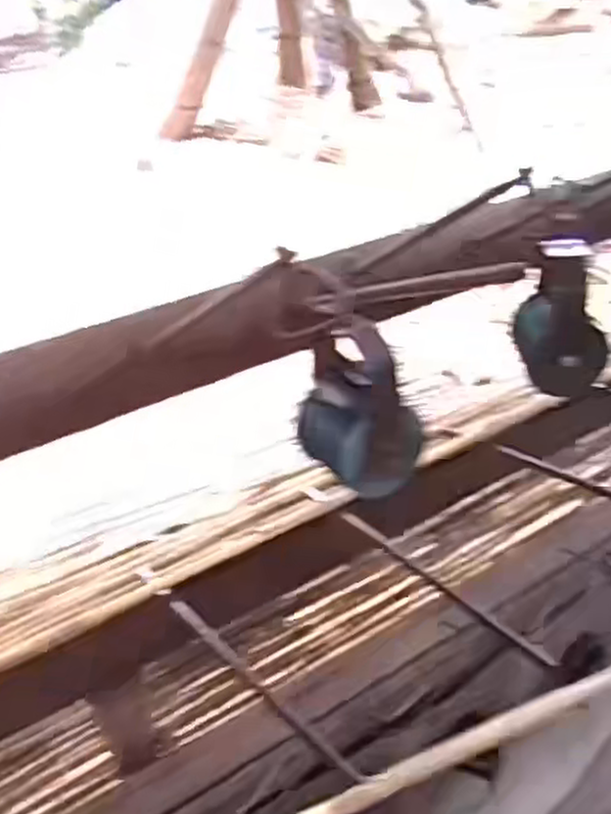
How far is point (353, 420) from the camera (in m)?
0.319
